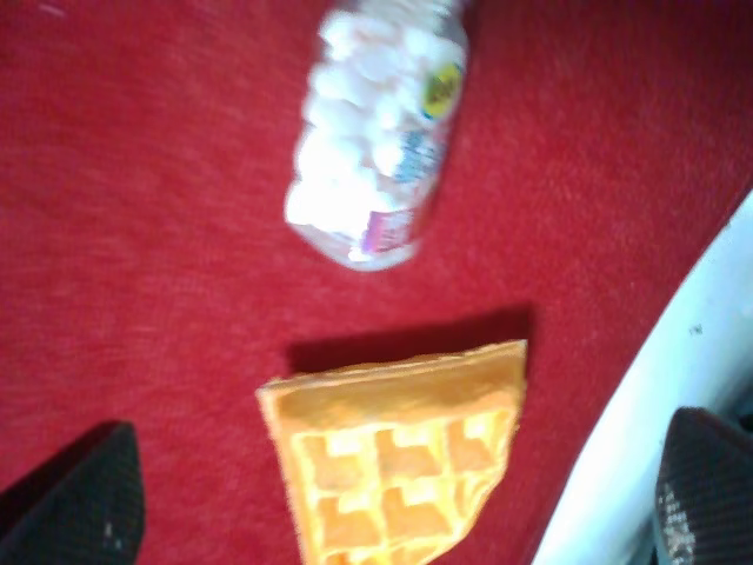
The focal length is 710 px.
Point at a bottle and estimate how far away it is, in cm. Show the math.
Location: (385, 81)
Endpoints: (302, 112), (447, 142)
Span in the image = sqrt((447 - 302)^2 + (142 - 112)^2) = 148 px
True span ≈ 4.1 cm
Depth = focal length * true span / span in the image = 710 * 4.1 / 148 = 19.7 cm
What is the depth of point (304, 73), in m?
0.20
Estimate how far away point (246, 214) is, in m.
0.22
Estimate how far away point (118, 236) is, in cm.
22.0
